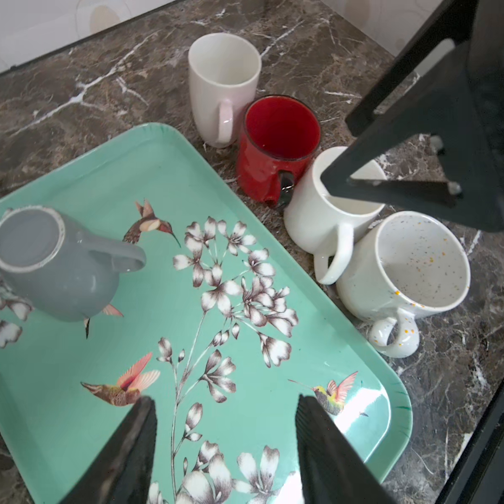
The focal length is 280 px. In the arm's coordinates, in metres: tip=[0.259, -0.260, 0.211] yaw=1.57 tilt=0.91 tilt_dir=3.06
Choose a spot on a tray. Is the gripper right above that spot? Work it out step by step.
Tray: at (35, 371)
Spot straight below the gripper: (206, 398)
Gap right in the picture ~ -0.163 m
Gap up in the picture ~ 0.023 m
Picture right, in the arm's axes = (cos(yaw), sin(yaw)) = (cos(1.57), sin(1.57)) = (0.001, 1.000)
Picture up, in the arm's axes = (-sin(yaw), cos(yaw)) = (-1.000, 0.001)
Move = gap right * picture right + gap up * picture up = -0.163 * (0.001, 1.000) + 0.023 * (-1.000, 0.001) = (-0.023, -0.163) m
Goal = tip + move = (0.259, -0.260) + (-0.023, -0.163) = (0.236, -0.423) m
Distance to move = sqrt((-0.023)**2 + (-0.163)**2) = 0.165 m
Lined up (within 0.02 m)? 0.165 >= 0.02, so no
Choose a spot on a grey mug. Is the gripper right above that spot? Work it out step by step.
Grey mug: at (53, 261)
Spot straight below the gripper: (206, 398)
Gap right in the picture ~ -0.117 m
Gap up in the picture ~ 0.086 m
Picture right, in the arm's axes = (cos(yaw), sin(yaw)) = (cos(1.57), sin(1.57)) = (0.001, 1.000)
Picture up, in the arm's axes = (-sin(yaw), cos(yaw)) = (-1.000, 0.001)
Move = gap right * picture right + gap up * picture up = -0.117 * (0.001, 1.000) + 0.086 * (-1.000, 0.001) = (-0.086, -0.117) m
Goal = tip + move = (0.259, -0.260) + (-0.086, -0.117) = (0.173, -0.377) m
Distance to move = sqrt((-0.086)**2 + (-0.117)**2) = 0.145 m
Lined up (within 0.02 m)? 0.145 >= 0.02, so no
